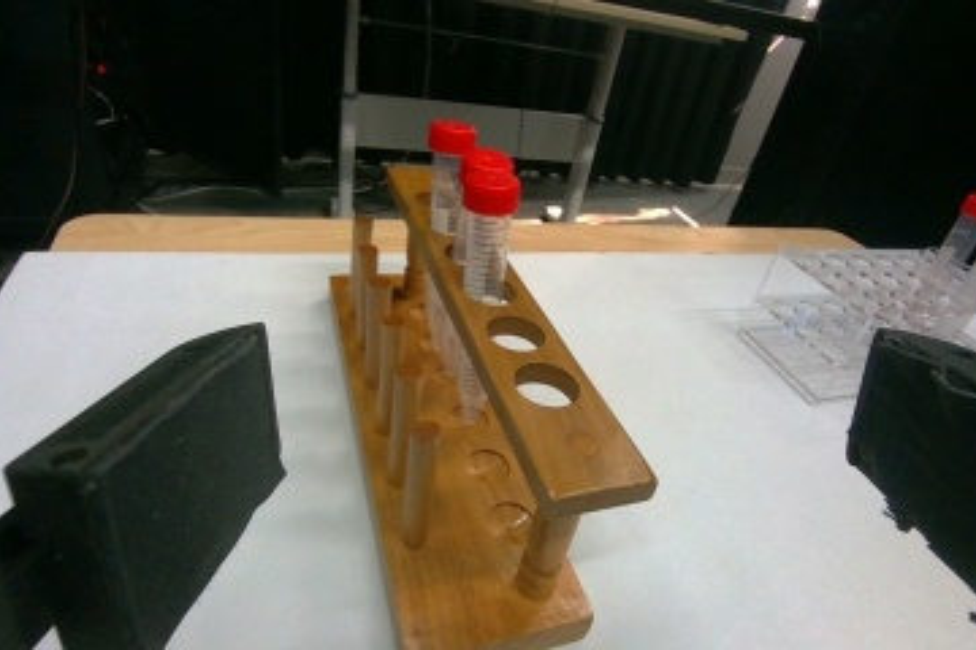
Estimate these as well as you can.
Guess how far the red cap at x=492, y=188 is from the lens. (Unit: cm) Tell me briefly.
21.1 cm from the camera.
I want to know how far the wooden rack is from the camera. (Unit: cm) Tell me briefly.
Looks like 24.7 cm.
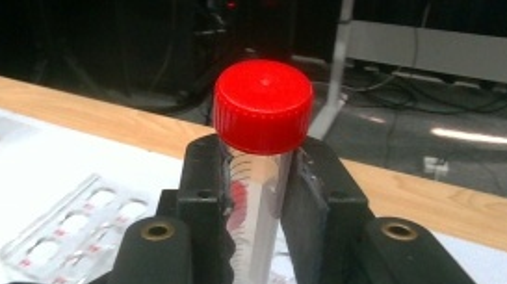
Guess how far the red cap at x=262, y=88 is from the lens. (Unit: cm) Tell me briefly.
7.3 cm from the camera.
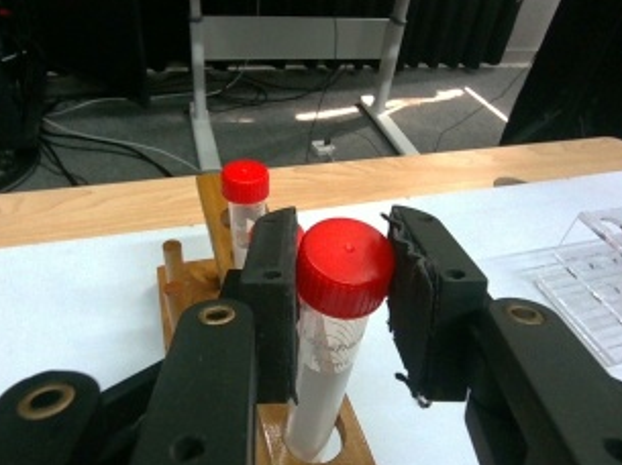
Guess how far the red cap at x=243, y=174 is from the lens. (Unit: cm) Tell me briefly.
19.0 cm from the camera.
